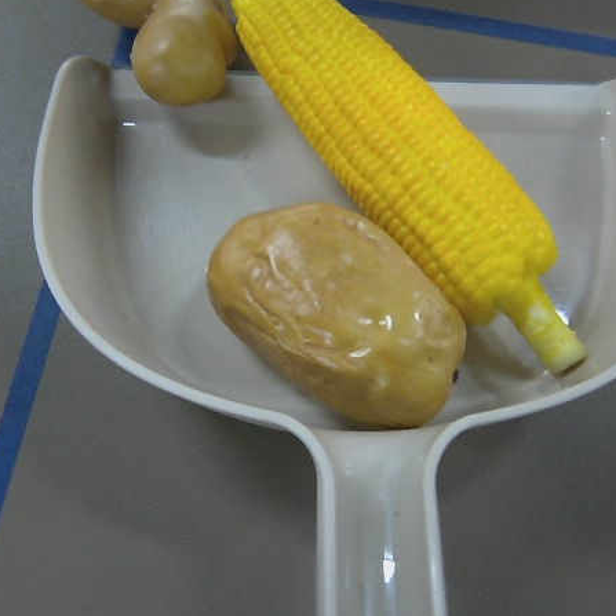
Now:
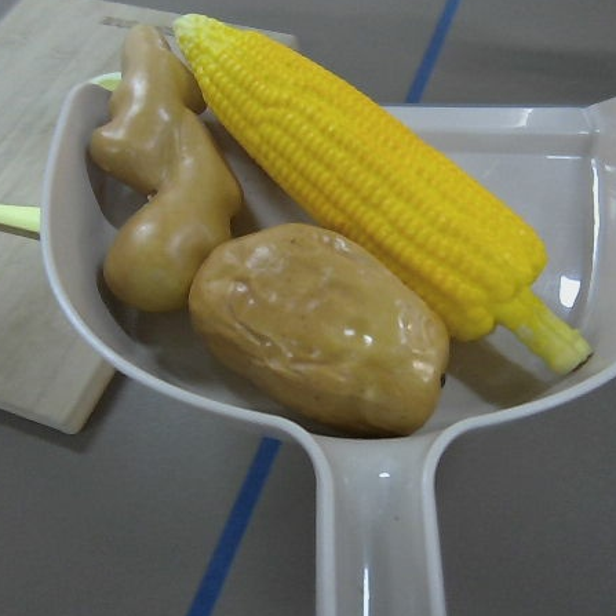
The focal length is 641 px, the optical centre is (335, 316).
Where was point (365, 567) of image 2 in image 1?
moved
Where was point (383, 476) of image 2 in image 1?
moved
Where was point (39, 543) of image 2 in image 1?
out of view
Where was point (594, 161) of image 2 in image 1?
moved
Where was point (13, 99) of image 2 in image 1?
out of view
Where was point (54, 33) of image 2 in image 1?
out of view
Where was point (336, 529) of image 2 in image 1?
moved
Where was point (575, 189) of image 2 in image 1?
moved
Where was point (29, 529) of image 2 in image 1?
out of view
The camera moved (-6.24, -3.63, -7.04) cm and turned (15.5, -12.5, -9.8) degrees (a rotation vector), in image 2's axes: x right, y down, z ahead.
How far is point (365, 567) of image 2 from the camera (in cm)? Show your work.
In image 1: it moved, so can't triangulate
Depth ≈ 14.4 cm
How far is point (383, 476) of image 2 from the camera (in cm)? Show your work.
In image 1: it moved, so can't triangulate
Depth ≈ 15.2 cm
